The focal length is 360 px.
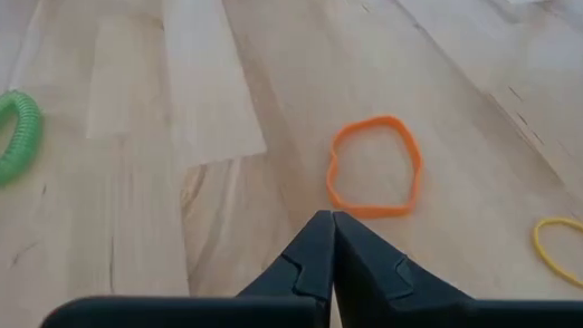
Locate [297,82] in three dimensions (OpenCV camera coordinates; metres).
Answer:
(0.004, -0.051, 0.225)

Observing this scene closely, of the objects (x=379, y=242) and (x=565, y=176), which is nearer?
(x=379, y=242)

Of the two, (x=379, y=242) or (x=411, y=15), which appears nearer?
(x=379, y=242)

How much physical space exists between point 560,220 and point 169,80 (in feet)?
0.734

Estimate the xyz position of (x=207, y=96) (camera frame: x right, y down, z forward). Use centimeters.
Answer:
(-5.0, -4.0, 21.6)

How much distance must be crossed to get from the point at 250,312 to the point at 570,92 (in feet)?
0.875

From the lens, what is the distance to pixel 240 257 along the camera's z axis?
0.499 ft

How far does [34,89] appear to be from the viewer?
220 millimetres

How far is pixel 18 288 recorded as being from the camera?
0.144 meters

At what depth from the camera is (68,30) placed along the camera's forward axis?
0.261 metres

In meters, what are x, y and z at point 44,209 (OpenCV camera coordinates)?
(-0.112, 0.021, 0.167)

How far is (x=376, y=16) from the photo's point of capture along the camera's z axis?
0.910 feet

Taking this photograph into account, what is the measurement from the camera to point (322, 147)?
0.627 feet

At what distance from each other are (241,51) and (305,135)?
8.8cm

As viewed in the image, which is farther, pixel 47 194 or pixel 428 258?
pixel 47 194

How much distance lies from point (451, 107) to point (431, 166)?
5.1cm

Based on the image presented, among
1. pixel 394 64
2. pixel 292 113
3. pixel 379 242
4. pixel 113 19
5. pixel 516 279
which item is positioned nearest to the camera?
pixel 379 242

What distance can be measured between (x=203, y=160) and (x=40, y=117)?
0.099 meters

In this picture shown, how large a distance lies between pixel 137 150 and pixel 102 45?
107 millimetres

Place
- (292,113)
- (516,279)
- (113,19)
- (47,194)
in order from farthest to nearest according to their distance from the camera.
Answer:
1. (113,19)
2. (292,113)
3. (47,194)
4. (516,279)

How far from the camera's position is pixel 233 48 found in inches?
9.74

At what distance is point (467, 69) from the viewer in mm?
235

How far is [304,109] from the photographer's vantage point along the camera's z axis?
0.209m
